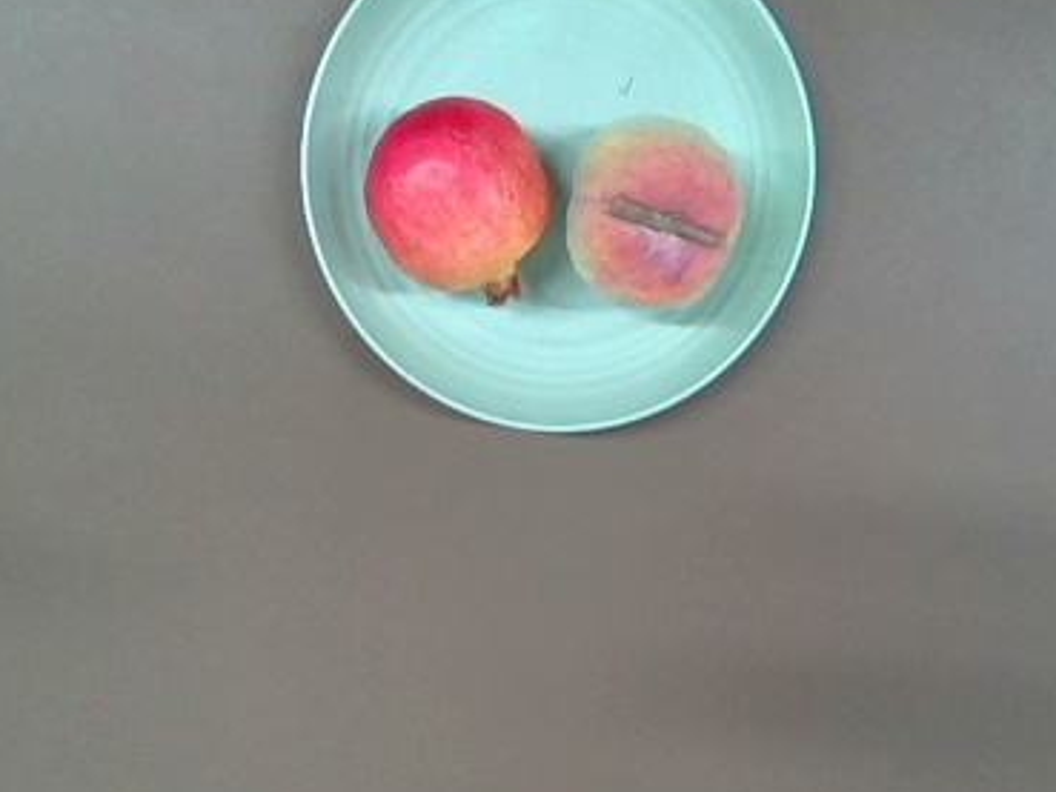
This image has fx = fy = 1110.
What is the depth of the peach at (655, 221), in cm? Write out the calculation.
Actual size ≈ 7.5 cm
Edges: (655, 118), (655, 304)
Size in the image = 304 − 118 = 186 px
Depth = focal length × actual size / size in the image = 1110 × 7.5 / 186 = 44.8 cm
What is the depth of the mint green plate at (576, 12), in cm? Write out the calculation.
Actual size ≈ 22.7 cm
Edges: (301, 164), (814, 164)
Size in the image = 814 − 301 = 513 px
Depth = focal length × actual size / size in the image = 1110 × 22.7 / 513 = 49.1 cm
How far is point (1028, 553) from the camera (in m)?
0.56
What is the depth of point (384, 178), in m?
0.45
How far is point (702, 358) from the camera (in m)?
0.52
